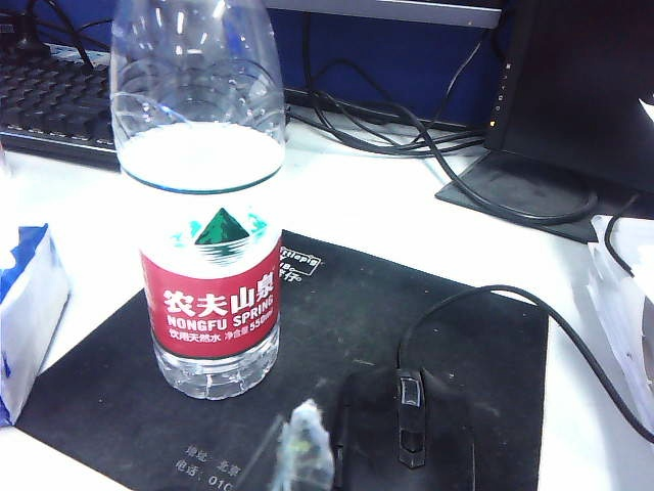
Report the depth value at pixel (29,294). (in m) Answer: 0.238 metres
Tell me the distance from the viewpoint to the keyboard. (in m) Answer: 0.440 metres
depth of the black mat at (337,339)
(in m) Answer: 0.281 metres
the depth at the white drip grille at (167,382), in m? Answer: no white drip grille in this image
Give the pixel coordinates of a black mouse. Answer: (409,431)
